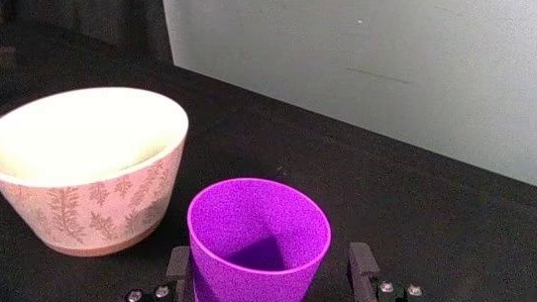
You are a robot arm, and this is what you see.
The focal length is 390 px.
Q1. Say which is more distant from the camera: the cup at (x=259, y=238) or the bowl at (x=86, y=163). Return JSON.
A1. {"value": "bowl"}

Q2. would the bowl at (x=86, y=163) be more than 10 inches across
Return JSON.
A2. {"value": false}

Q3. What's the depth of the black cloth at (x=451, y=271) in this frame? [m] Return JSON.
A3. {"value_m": 0.280}

